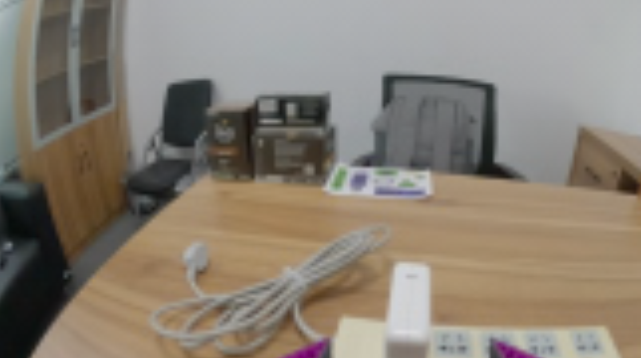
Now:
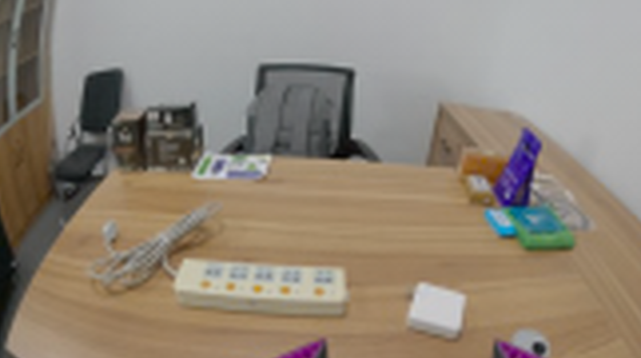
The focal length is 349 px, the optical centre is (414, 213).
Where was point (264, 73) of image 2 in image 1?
[390, 84]
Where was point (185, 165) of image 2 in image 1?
[313, 175]
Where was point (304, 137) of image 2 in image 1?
[447, 157]
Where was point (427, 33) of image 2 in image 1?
[555, 52]
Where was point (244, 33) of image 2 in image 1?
[356, 46]
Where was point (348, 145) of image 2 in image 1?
[492, 168]
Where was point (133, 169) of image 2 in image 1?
[234, 176]
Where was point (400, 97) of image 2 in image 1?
[529, 121]
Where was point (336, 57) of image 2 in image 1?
[460, 76]
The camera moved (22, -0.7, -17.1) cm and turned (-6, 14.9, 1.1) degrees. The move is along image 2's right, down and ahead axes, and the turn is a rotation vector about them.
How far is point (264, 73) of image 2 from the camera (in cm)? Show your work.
Same point in image 1: (390, 84)
Lens distortion: too large to triangulate
Depth by eye ≈ 124.4 cm
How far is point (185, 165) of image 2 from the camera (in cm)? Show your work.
Same point in image 1: (313, 175)
Lens distortion: too large to triangulate
Depth by eye ≈ 70.7 cm
